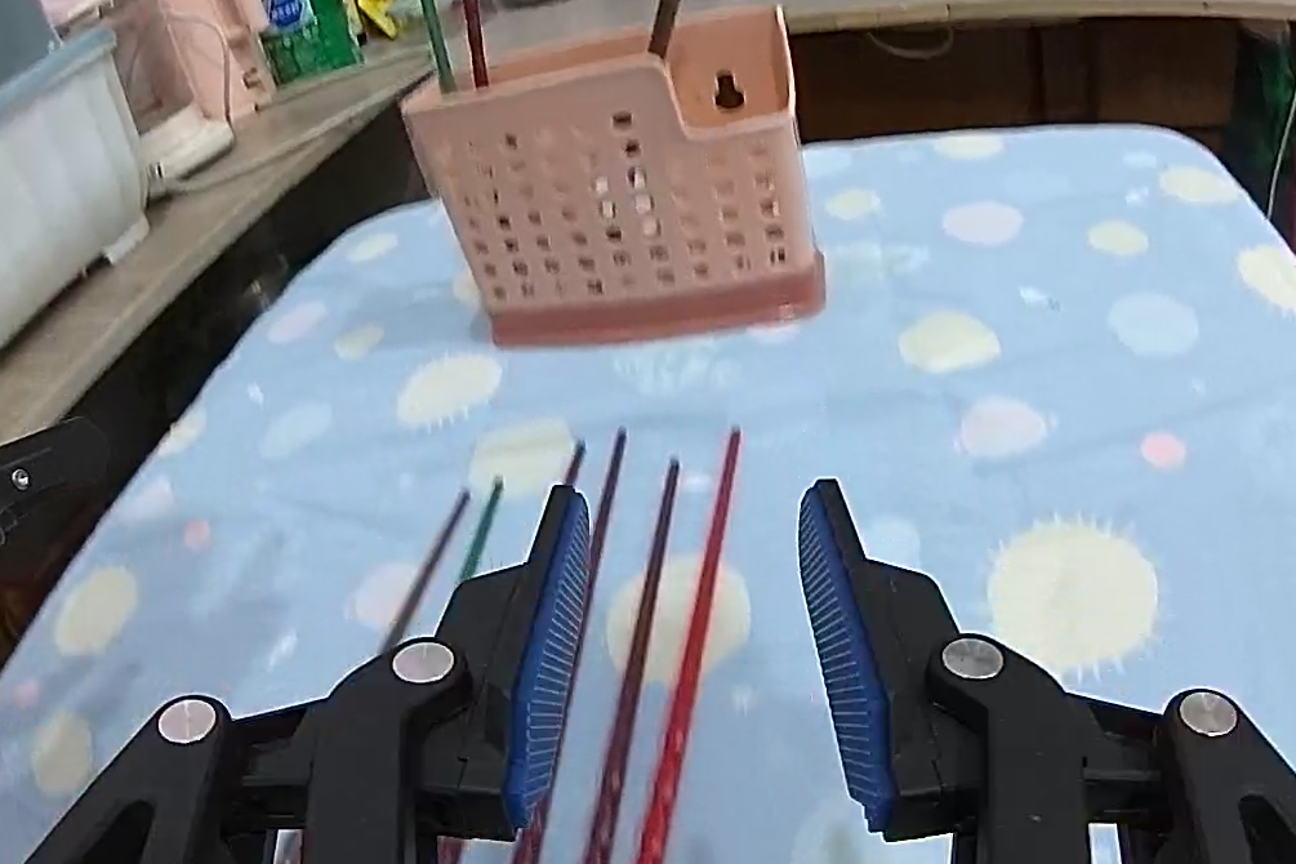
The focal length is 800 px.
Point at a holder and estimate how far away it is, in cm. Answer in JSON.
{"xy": [624, 195], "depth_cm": 37.1}
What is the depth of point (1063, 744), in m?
0.061
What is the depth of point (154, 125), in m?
0.690
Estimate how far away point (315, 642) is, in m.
0.286
